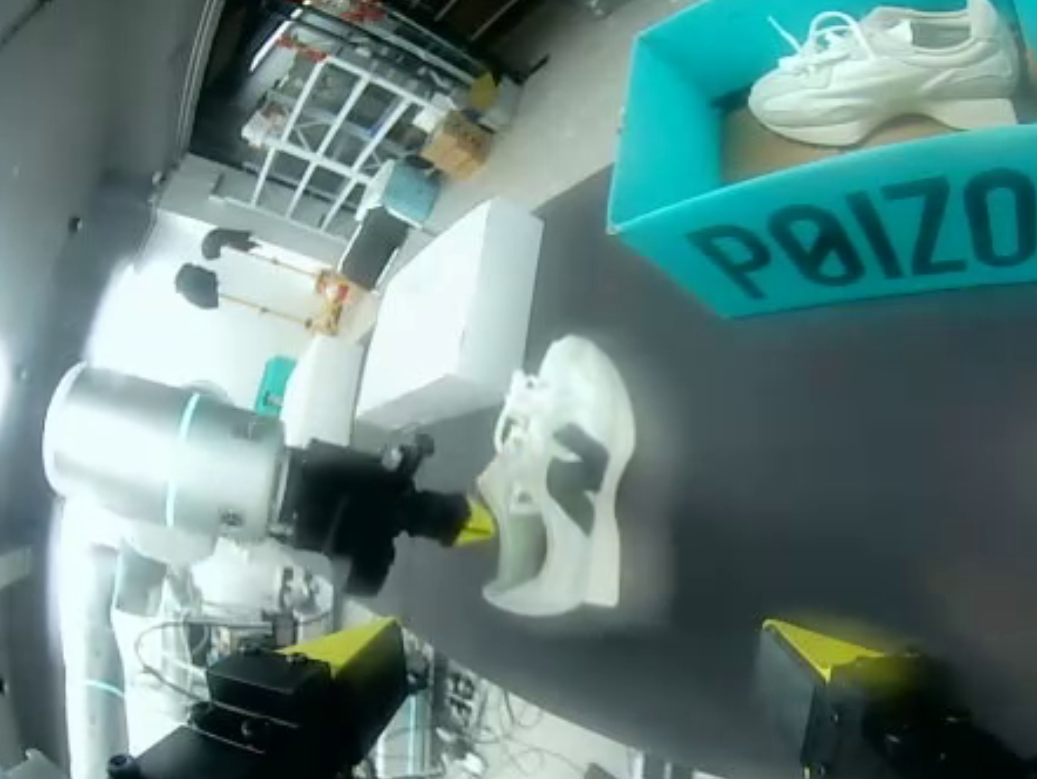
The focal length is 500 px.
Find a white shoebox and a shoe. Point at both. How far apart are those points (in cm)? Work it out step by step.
White shoebox: at (444, 360), depth ≈ 60.9 cm
Shoe: at (564, 432), depth ≈ 46.7 cm
Offset across the image ≈ 18.8 cm
Depth offset = 60.9 - 46.7 = 14.2 cm
Total distance = √(offset across the image² + depth offset²) = √(18.8² + 14.2²) = 23.6 cm
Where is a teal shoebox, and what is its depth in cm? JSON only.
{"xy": [880, 214], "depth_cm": 24.2}
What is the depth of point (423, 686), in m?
1.902
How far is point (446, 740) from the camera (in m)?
1.819
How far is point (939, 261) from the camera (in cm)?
26.3
